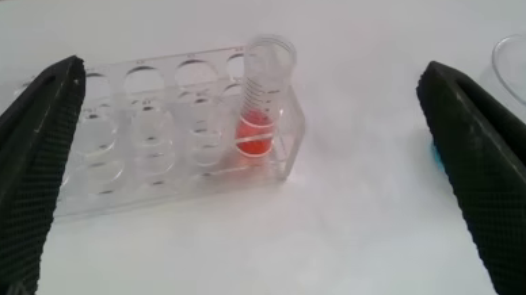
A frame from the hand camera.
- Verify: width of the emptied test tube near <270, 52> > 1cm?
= Yes
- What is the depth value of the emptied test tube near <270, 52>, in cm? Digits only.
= 25.5
